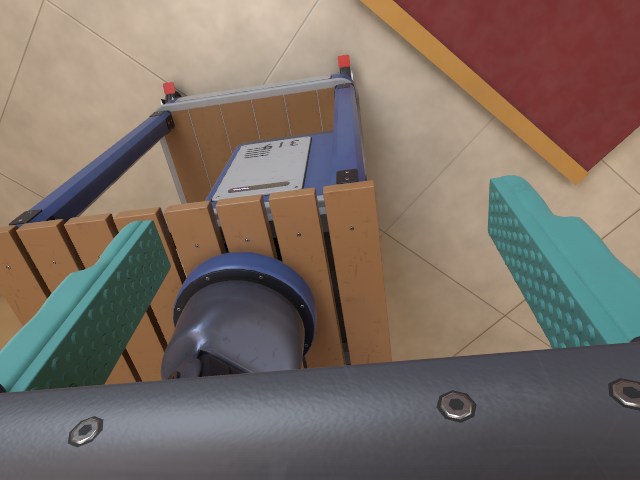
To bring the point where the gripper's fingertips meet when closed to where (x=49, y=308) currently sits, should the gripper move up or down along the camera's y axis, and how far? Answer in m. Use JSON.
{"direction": "down", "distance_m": 0.022}

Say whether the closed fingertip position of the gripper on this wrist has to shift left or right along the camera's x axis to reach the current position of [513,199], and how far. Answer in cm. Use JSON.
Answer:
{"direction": "right", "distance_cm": 5.5}

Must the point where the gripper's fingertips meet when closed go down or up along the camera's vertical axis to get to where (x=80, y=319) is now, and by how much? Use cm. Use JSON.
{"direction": "down", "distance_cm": 2.4}

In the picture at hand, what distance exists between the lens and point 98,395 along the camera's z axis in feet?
0.22

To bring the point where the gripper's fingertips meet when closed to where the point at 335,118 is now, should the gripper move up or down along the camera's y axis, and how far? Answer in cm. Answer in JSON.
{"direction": "up", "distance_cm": 24.0}

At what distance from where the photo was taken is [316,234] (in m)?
0.59

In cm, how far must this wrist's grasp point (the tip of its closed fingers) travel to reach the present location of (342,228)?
43.7

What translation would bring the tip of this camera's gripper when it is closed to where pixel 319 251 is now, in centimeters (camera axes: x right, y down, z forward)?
(0.0, 2.0, 45.5)

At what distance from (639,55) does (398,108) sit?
651mm

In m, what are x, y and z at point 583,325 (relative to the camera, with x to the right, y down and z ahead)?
(0.051, 0.017, 0.087)

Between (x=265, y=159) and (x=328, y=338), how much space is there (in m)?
0.33

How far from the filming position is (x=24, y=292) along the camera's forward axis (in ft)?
2.18

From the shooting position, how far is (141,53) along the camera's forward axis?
50.53 inches

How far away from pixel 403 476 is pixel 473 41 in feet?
4.45

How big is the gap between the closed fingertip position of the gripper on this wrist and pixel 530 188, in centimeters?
6.6

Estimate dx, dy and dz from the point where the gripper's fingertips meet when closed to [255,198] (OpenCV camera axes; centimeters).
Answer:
(-8.2, -4.8, 42.6)

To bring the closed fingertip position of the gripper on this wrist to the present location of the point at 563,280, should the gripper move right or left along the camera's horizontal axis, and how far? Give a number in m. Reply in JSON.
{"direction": "right", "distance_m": 0.051}

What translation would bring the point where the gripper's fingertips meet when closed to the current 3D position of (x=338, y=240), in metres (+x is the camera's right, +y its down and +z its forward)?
(0.025, 0.006, 0.445)

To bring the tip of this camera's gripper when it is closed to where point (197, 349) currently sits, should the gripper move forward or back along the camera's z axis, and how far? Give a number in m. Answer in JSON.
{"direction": "forward", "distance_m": 0.354}

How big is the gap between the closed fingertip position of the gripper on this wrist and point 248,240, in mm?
460
